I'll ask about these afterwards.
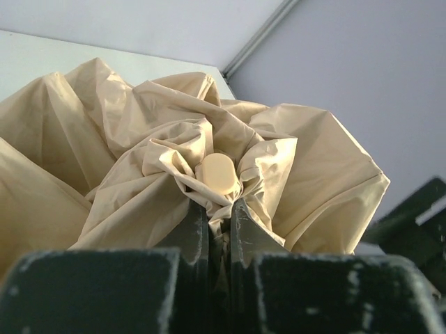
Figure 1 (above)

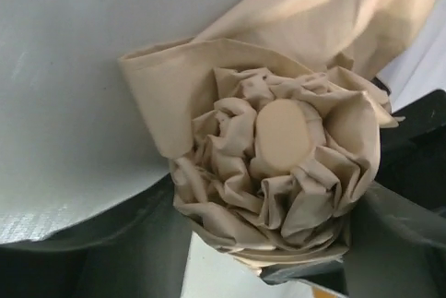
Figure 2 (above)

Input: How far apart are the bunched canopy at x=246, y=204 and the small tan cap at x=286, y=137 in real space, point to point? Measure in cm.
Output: approximately 2.1 cm
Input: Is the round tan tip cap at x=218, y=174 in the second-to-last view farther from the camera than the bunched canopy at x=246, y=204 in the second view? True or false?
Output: true
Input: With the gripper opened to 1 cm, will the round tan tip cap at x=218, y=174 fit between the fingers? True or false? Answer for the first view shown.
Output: false
